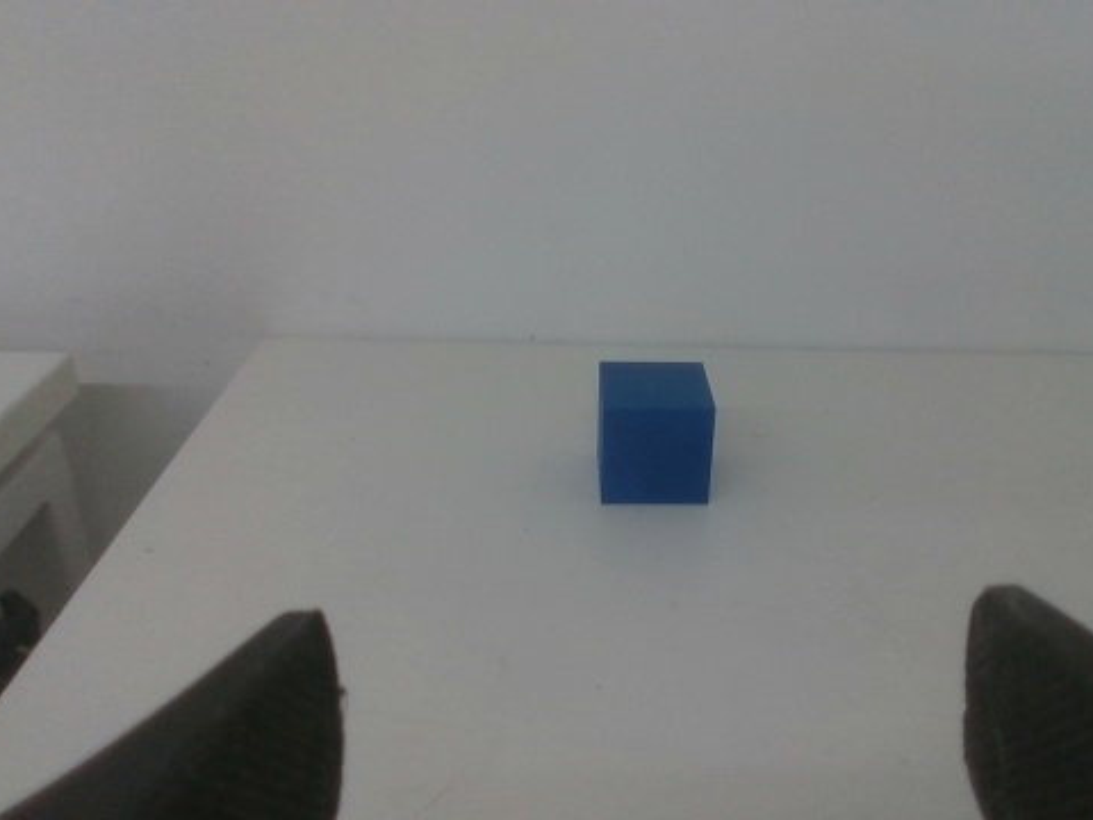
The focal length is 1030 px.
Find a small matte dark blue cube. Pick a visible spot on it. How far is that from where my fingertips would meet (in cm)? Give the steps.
Where the fingertips would meet: pixel (662, 679), depth ≈ 11.9 cm
Small matte dark blue cube: pixel (656, 402), depth ≈ 47.1 cm
Ahead = object depth − fingertip depth = 47.1 − 11.9 = 35.2 cm
Right of the fingertips ≈ 1.0 cm
Down from the fingertips ≈ -3.5 cm
Straight-line distance = √(ahead² + right² + down²) = √(35.2² + 1.0² + (-3.5)²) = 35.4 cm
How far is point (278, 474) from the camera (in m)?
0.509
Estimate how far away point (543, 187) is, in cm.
60.6
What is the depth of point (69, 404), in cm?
66.5
